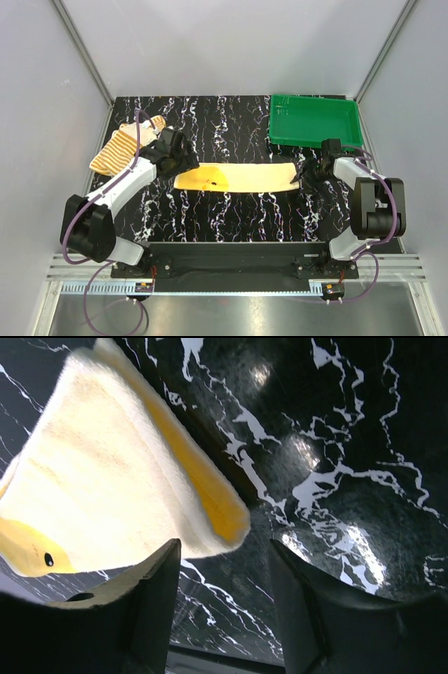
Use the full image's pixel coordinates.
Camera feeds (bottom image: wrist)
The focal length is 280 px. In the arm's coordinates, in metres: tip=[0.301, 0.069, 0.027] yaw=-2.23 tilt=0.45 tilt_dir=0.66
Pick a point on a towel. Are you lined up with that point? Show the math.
Towel: at (120, 477)
Spot straight below the gripper: (223, 544)
Gap right in the image ~ -0.073 m
Gap up in the image ~ 0.016 m
Image right, in the arm's axes = (cos(yaw), sin(yaw)) = (cos(-2.23), sin(-2.23)) = (-0.612, -0.790)
Image up, in the arm's axes = (-sin(yaw), cos(yaw)) = (0.790, -0.612)
Move = gap right * image right + gap up * image up = -0.073 * (-0.612, -0.790) + 0.016 * (0.790, -0.612) = (0.057, 0.048) m
Goal = tip + move = (0.301, 0.069) + (0.057, 0.048) = (0.358, 0.117) m
Length of the move = sqrt(0.057**2 + 0.048**2) = 0.075 m
Lined up (within 0.02 m)? 0.075 >= 0.02, so no
